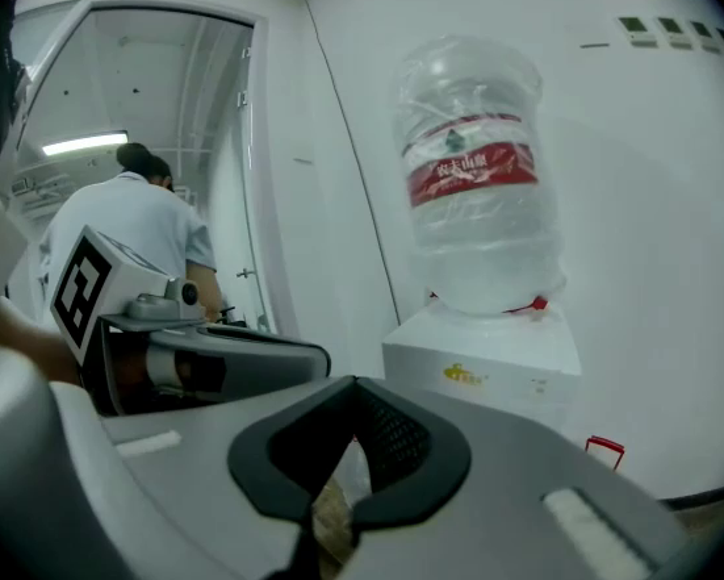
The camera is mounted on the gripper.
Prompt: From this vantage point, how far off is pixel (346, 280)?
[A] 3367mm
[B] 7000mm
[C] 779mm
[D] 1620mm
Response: C

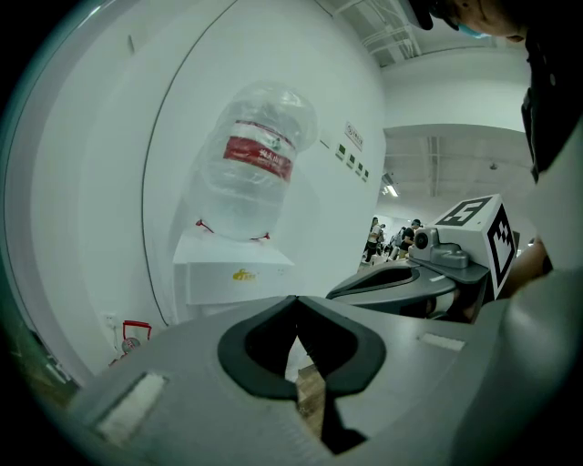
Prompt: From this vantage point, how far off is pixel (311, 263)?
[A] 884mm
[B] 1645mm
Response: A

